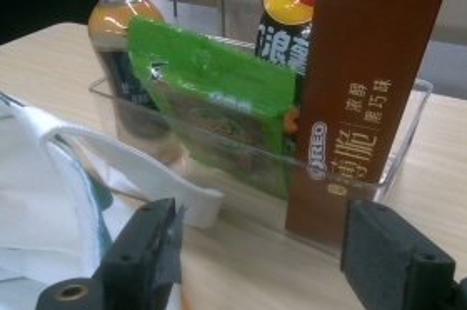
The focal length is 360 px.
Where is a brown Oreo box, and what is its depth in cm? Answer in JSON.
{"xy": [369, 37], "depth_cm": 16.6}
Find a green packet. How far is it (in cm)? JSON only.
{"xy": [222, 94], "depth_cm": 20.8}
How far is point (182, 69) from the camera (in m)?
0.216
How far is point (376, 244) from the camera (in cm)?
8.6
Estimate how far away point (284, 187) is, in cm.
26.7
